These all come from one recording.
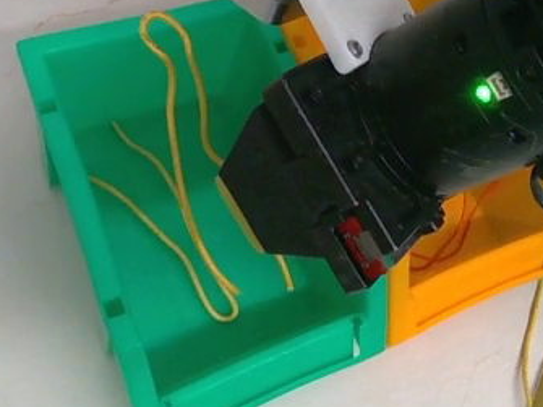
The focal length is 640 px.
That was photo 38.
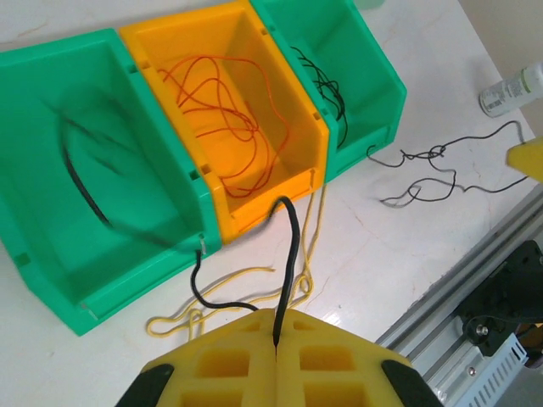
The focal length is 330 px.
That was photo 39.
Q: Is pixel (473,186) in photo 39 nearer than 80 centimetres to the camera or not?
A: Yes.
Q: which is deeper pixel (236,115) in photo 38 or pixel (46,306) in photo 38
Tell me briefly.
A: Pixel (236,115) in photo 38, it's more distant.
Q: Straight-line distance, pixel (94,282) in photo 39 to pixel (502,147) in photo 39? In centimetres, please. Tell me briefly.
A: I get 59.6 centimetres.
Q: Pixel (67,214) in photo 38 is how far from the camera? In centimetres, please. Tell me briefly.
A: Pixel (67,214) in photo 38 sits about 32.3 centimetres away.
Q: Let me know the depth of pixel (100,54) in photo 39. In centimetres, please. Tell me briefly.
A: I'd say 24.0 centimetres.
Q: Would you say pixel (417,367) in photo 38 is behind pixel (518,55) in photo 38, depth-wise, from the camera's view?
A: Yes.
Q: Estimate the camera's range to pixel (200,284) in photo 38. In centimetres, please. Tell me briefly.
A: It's 32.4 centimetres away.
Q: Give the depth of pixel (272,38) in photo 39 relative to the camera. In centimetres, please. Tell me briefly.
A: Roughly 29.4 centimetres.
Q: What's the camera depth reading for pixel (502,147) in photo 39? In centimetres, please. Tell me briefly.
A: 52.9 centimetres, roughly.
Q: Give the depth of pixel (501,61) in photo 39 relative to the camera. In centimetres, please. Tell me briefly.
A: Somewhere near 60.5 centimetres.
